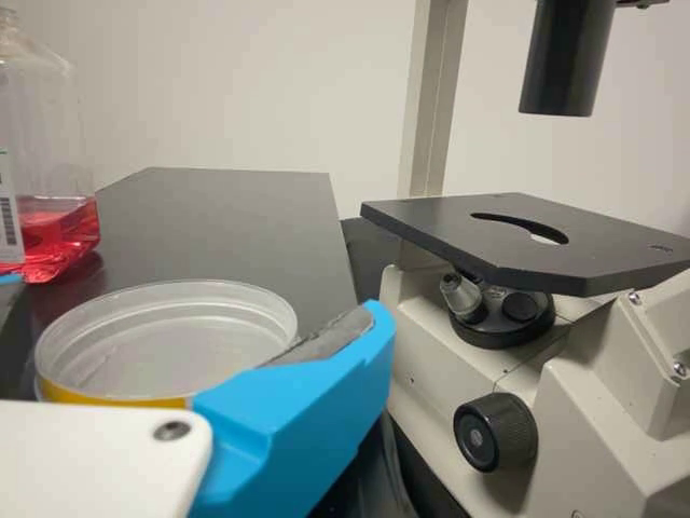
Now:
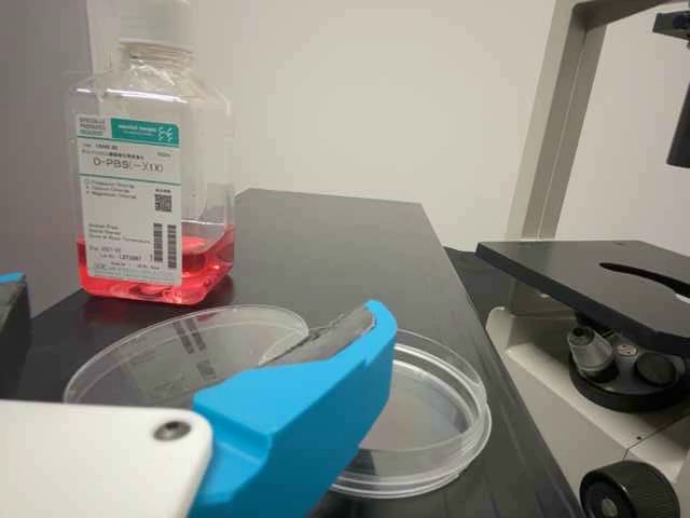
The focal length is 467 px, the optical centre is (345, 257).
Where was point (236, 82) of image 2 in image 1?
[133, 55]
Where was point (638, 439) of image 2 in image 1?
[505, 372]
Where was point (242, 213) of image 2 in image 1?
[130, 190]
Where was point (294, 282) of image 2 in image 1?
[168, 253]
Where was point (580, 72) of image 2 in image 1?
[449, 30]
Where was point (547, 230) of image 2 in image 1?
[433, 187]
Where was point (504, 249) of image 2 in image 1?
[385, 207]
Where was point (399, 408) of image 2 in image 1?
[241, 361]
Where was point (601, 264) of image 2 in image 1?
[472, 215]
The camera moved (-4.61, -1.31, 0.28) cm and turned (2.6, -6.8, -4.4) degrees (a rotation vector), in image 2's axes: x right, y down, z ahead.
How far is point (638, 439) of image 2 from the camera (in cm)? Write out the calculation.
Match in image 1: (505, 372)
Lens distortion: small
Corrected for the turn = (505, 372) rotated by (-2.6, 6.8, 4.4) degrees = (562, 416)
Parallax in x = 562 - 638 = -76 px
Pixels from centre = 562 - 345 = 217 px
Depth = (focal length * move right - pixels from centre * move ahead) / parallax = (467 * (-4.61) - 217 * 0.28) / (-76) = (-2152.87 - 60.76) / (-76) = -2213.63 / (-76) = 29.1 cm
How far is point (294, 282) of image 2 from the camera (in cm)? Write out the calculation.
Match in image 1: (168, 253)
Lens distortion: small
Corrected for the turn = (168, 253) rotated by (-2.6, 6.8, 4.4) degrees = (229, 263)
Parallax in x = 229 - 294 = -65 px
Pixels from centre = 229 - 345 = -116 px
Depth = (focal length * move right - pixels from centre * move ahead) / parallax = (467 * (-4.61) - (-116) * 0.28) / (-65) = (-2152.87 - (-32.48)) / (-65) = -2120.39 / (-65) = 32.6 cm
